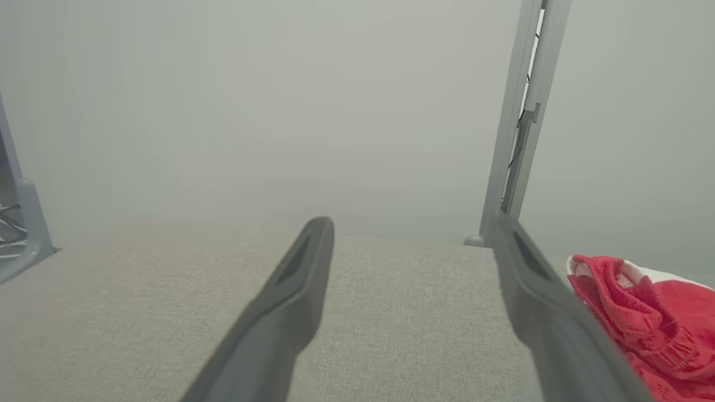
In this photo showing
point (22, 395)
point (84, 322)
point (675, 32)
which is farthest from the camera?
point (675, 32)

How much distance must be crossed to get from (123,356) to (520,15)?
24.80 inches

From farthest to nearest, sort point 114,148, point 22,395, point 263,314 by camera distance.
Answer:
1. point 114,148
2. point 22,395
3. point 263,314

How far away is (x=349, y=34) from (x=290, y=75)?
120mm

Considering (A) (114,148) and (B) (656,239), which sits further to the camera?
(A) (114,148)

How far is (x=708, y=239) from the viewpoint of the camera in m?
0.621

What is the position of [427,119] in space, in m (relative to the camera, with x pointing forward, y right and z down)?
(0.653, 0.117, -0.137)

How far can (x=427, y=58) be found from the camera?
2.027 ft

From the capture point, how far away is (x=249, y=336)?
2.78 inches

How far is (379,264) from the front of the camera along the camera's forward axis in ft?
1.313

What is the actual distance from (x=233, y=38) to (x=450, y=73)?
35.3 centimetres

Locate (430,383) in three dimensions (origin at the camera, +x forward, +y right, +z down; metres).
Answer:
(0.259, 0.048, 0.122)

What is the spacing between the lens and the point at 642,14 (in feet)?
1.747

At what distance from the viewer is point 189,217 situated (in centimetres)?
81.5

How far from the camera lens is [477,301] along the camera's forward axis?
339mm

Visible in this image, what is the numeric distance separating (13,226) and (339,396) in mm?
1324

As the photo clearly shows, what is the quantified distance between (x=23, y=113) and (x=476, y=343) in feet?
2.937

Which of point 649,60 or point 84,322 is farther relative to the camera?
point 649,60

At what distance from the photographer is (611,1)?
0.538 m

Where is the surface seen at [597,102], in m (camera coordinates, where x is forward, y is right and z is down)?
(0.591, 0.390, -0.163)

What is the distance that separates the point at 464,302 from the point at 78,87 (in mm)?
762

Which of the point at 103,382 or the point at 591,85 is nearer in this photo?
the point at 103,382

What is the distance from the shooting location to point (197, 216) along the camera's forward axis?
81.2cm
